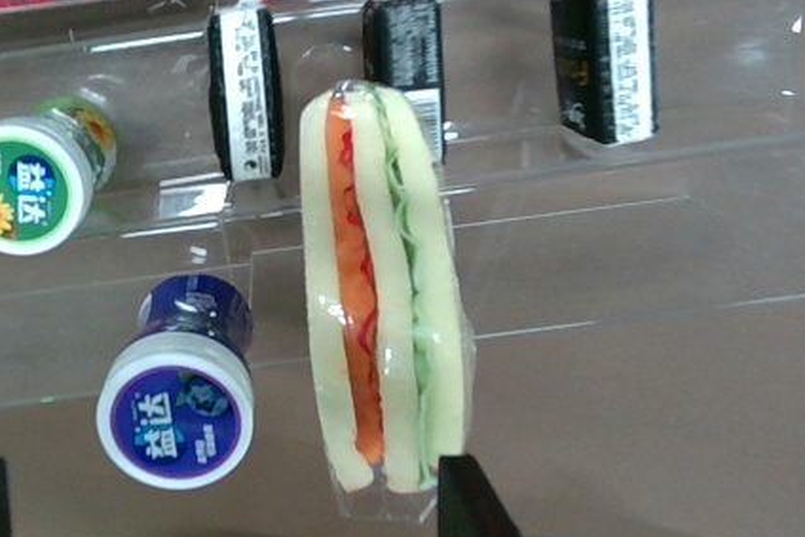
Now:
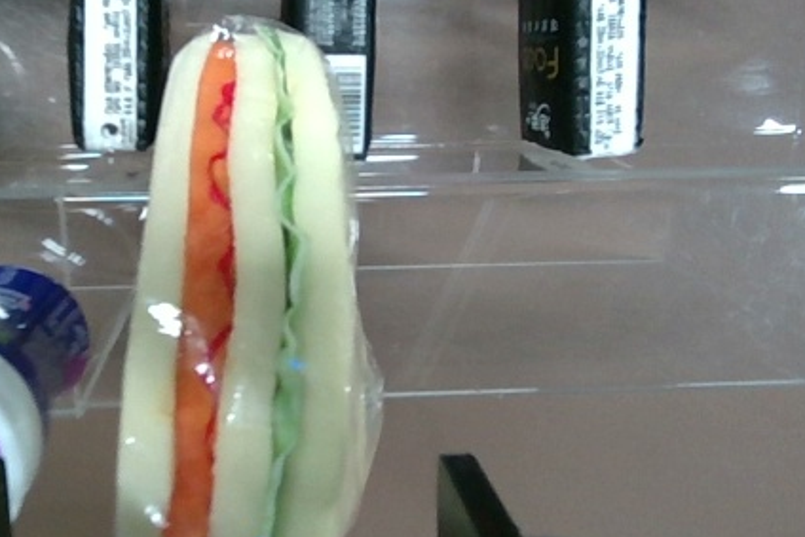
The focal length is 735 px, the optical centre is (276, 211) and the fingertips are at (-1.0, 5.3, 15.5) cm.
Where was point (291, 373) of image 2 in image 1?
[423, 339]
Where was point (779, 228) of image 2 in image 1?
[771, 183]
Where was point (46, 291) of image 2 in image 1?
[220, 289]
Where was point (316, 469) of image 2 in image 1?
[447, 398]
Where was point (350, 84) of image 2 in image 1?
[428, 111]
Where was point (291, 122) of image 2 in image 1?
[397, 159]
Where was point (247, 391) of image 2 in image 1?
[395, 353]
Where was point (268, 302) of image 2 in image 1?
[400, 292]
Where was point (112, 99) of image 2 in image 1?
[251, 142]
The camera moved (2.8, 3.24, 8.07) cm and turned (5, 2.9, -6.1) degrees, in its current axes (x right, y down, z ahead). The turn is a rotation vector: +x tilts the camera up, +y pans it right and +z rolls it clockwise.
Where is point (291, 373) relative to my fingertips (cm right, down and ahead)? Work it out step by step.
Same point in image 1: (423, 339)
Lens distortion: small
Without the rotation = (423, 339) rotated by (-5, -2.9, 6.1) degrees = (369, 418)
Parallax in x = 369 - 291 = 78 px
Pixels from centre = 369 - 276 = 93 px
Depth = (focal length * move right - pixels from centre * move ahead) / parallax = (735 * 2.8 - 93 * 8.07) / 78 = (2058 - 750.51) / 78 = 1307.49 / 78 = 16.8 cm
Right of the camera = (x - centre x) * depth / focal length = (291 - 276) * 16.8 / 735 = 0.3 cm
Down from the camera = (y - centre y) * depth / focal length = (373 - 211) * 16.8 / 735 = 3.7 cm
From the fingertips = (right, down, depth) - fingertips = (0.3, 3.7, 16.8) - (-1.0, 5.3, 15.5) = (1.3, -1.6, 1.3) cm
Would the fingertips close on that exact spot? no
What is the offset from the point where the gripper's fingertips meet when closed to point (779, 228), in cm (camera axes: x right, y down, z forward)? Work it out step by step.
Same point in image 1: (771, 183)
Lens distortion: small
Without the rotation = (771, 183) rotated by (-5, -2.9, 6.1) degrees = (717, 296)
Parallax in y = 296 - 228 = 68 px
Pixels from centre = 296 - 211 = 85 px
Depth = (focal length * move down - pixels from centre * move ahead) / parallax = (735 * 3.24 - 85 * 8.07) / 68 = (2381.4 - 685.95) / 68 = 1695.45 / 68 = 24.9 cm
Right of the camera ≈ 17.3 cm
Down from the camera ≈ 0.6 cm
From the fingertips = (right, down, depth) - fingertips = (17.3, 0.6, 24.9) - (-1.0, 5.3, 15.5) = (18.3, -4.7, 9.4) cm
Would the fingertips close on that exact spot? no
